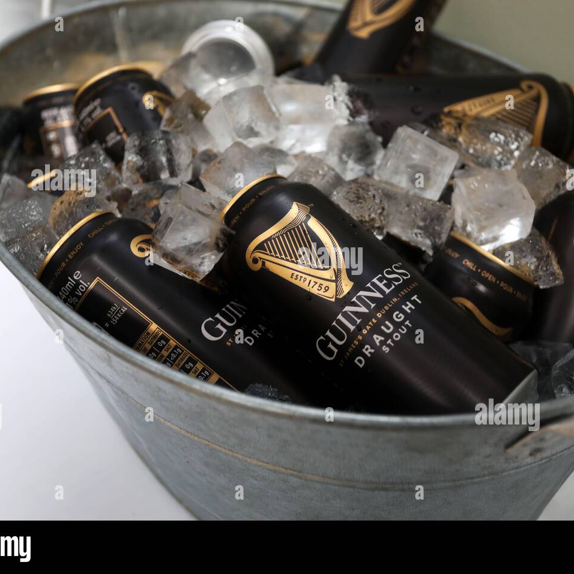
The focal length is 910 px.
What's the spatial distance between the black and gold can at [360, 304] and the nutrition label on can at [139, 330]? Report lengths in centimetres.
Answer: 10.4 cm
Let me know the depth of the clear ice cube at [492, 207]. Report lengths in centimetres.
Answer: Close to 48.0 cm.
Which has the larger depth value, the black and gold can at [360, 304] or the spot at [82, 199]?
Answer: The spot at [82, 199] lies farther out.
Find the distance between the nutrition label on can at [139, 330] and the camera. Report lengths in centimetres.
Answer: 42.3 cm.
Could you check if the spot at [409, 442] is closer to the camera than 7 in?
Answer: No
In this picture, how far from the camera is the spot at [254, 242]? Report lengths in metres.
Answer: It's about 0.414 m away.
